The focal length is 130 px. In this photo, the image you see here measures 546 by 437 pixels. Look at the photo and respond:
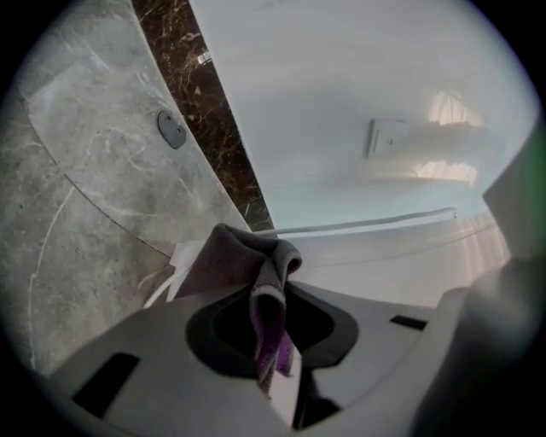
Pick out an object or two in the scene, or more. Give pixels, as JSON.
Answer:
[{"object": "dark baseboard", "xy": [204, 102]}, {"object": "cloth", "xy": [255, 269]}]

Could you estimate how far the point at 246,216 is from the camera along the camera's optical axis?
1.455 feet

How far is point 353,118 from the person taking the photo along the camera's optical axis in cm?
17.6

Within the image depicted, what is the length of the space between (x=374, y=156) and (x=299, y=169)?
175 millimetres

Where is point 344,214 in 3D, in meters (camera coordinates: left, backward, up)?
(-0.237, -0.400, 0.013)

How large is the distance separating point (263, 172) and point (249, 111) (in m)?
0.136

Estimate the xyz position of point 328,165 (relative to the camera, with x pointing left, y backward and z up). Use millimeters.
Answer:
(-125, -264, 120)

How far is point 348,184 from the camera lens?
0.301 metres

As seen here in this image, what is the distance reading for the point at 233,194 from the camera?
1.178 feet

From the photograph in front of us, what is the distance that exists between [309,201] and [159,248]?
0.355m

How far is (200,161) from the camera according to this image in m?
0.252

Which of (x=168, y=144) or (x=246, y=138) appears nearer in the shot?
(x=168, y=144)

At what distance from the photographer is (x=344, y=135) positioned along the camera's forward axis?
8.07 inches

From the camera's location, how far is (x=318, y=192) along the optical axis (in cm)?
33.4

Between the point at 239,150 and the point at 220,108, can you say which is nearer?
the point at 220,108

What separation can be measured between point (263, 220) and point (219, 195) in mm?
184

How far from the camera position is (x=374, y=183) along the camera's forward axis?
28.6 cm

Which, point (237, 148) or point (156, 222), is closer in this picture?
point (156, 222)
